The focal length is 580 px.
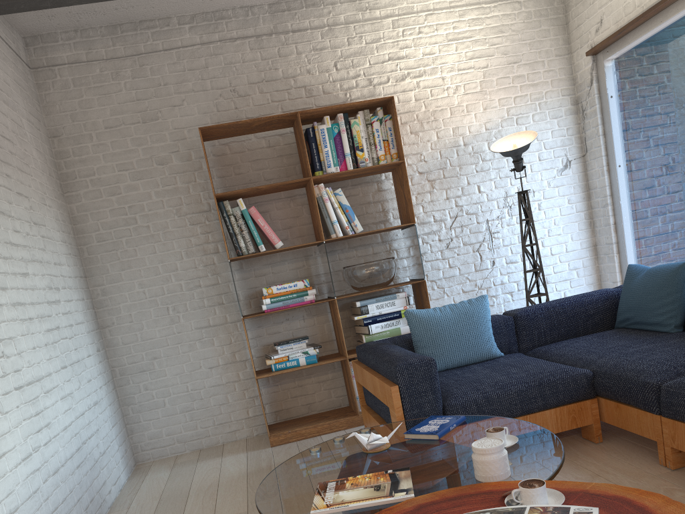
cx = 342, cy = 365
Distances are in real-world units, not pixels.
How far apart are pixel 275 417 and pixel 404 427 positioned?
216 centimetres

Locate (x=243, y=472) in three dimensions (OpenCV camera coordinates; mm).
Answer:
(-620, 673, 3667)

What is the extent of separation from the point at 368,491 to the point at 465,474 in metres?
0.31

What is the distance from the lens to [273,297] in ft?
13.2

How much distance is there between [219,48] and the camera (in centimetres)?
410

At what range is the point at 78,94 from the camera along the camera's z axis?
3985mm

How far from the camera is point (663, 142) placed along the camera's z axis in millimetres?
3921

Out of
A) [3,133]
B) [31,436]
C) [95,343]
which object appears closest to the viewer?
[31,436]

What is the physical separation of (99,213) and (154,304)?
726mm

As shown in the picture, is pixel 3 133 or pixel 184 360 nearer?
pixel 3 133

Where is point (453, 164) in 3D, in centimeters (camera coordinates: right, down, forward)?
(85, -154, 448)

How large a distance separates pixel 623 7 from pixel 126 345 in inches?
162

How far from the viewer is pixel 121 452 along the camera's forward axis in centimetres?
402

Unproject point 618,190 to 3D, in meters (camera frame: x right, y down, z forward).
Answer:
(2.07, -1.32, 4.38)

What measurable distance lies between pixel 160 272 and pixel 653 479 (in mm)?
3368

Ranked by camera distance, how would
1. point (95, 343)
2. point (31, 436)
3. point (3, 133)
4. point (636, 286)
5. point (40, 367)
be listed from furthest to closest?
point (95, 343), point (636, 286), point (3, 133), point (40, 367), point (31, 436)

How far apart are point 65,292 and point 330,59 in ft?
8.15

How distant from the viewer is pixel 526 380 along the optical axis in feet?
9.60

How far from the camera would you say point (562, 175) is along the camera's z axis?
15.2 ft

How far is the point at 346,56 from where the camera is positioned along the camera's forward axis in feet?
13.9

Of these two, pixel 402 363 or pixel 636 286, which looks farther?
pixel 636 286

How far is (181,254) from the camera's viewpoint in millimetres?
4233

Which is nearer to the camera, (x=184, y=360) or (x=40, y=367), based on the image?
(x=40, y=367)
